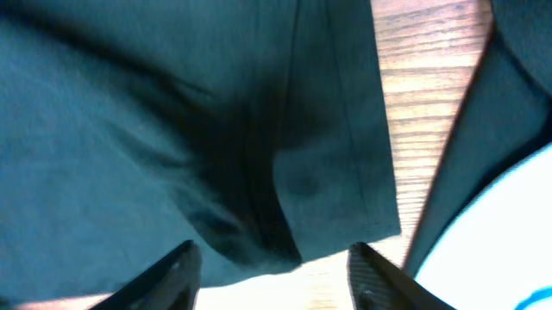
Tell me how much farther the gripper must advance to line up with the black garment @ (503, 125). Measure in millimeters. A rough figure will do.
61 mm

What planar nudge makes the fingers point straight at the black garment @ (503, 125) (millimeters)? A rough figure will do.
right: 114 mm, up: 27 mm

